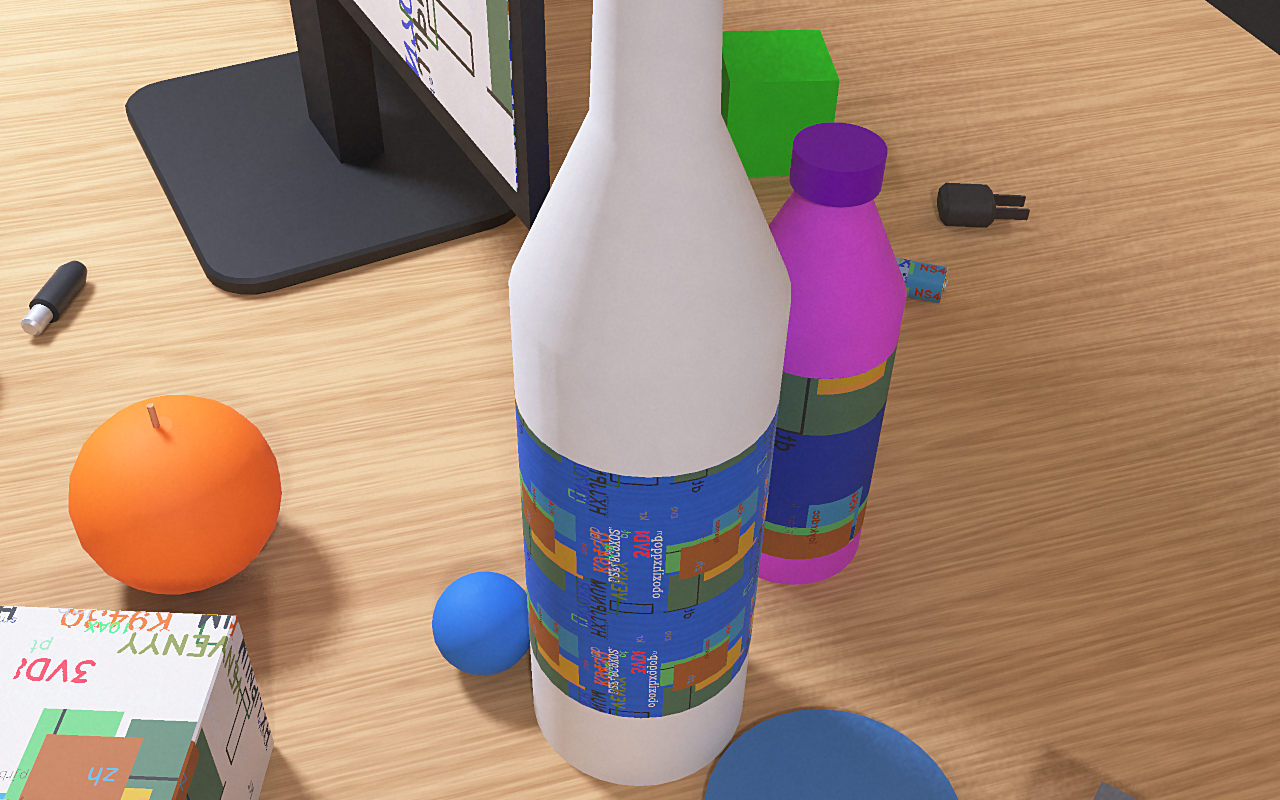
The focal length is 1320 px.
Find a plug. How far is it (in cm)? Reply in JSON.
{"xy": [977, 205], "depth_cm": 69.4}
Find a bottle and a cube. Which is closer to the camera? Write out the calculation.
Bottle: pixel (830, 352), depth: about 44.0 cm
Cube: pixel (774, 93), depth: about 70.4 cm
Comparison: 44.0 < 70.4
Closer: bottle
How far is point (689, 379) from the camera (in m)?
0.331
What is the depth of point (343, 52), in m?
0.683
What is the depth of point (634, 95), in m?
0.302
